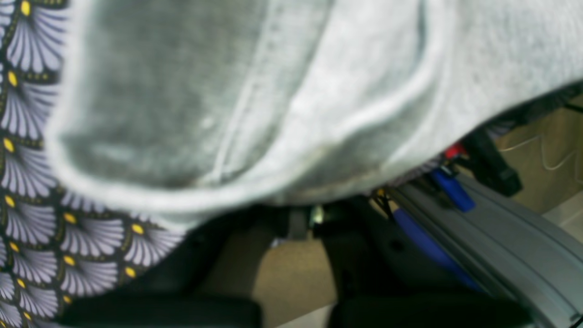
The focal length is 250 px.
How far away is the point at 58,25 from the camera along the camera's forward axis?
0.274 ft

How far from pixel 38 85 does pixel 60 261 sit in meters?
0.087

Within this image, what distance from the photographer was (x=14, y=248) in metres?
0.115

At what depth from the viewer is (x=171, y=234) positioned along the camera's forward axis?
0.124 metres

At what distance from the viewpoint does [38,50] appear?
0.087 meters

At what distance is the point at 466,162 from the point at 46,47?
18.8cm

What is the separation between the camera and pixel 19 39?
0.085 metres

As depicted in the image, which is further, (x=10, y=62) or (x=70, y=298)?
(x=70, y=298)

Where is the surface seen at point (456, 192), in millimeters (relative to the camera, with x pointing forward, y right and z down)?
(182, 118, 20)

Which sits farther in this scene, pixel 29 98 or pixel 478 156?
pixel 478 156

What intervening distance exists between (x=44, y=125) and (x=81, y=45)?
0.039 metres

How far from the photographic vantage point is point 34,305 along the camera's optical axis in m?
0.129

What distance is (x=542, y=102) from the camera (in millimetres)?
121

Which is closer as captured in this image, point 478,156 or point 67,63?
point 67,63

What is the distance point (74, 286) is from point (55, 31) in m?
0.123

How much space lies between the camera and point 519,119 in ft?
0.408

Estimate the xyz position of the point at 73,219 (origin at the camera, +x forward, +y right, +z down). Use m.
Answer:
(0.114, -0.104, 0.025)

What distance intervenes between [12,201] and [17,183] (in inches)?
0.41

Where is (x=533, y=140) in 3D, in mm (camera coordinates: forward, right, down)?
(1082, 1051, -117)

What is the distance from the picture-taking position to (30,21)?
0.084 m
